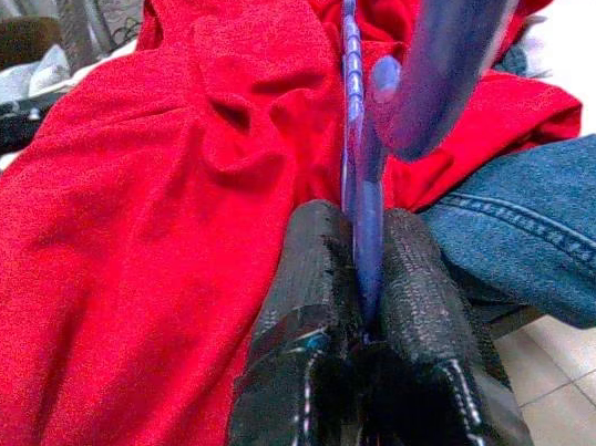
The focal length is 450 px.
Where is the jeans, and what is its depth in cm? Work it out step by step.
Pixel: (544, 234)
Opposite edges: (533, 149), (581, 327)
Apparent size = sqrt((581 - 533)^2 + (327 - 149)^2) = 184 px
Real size ≈ 7.3 cm
Depth = focal length * real size / apparent size = 450 * 7.3 / 184 = 17.9 cm
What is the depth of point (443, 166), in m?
0.196
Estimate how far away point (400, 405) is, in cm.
5.8
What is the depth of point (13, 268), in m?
0.158
